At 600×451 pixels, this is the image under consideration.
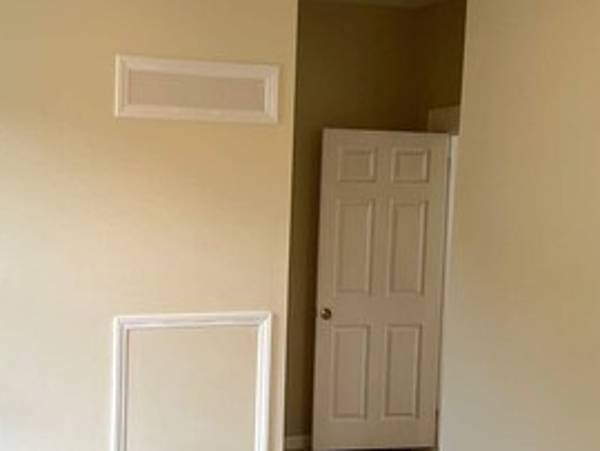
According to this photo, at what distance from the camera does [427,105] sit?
666 cm

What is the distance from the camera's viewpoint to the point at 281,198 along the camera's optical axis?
4529 mm

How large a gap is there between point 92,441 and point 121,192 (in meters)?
1.06

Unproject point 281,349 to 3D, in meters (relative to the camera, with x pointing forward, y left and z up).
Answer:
(4.53, 0.09, -0.57)

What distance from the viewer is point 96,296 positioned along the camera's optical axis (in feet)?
13.4

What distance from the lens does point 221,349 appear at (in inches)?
172

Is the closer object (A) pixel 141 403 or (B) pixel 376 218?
(A) pixel 141 403

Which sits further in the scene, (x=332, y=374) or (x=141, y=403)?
(x=332, y=374)

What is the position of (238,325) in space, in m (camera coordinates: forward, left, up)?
(4.42, 0.27, -0.45)

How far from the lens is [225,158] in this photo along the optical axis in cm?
438

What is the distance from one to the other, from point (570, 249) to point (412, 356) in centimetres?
213

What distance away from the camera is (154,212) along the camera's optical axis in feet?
13.8

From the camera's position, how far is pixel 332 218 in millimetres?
6192

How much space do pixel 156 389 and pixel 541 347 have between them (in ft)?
5.70

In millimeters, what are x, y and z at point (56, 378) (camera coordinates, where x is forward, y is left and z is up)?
(3991, 1006, -632)

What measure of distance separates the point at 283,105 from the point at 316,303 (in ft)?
6.43

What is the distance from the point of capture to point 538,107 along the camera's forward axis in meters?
4.67

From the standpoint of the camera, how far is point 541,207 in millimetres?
4630

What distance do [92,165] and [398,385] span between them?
3.04 meters

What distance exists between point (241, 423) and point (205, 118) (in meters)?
1.36

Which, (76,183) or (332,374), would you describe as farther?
(332,374)
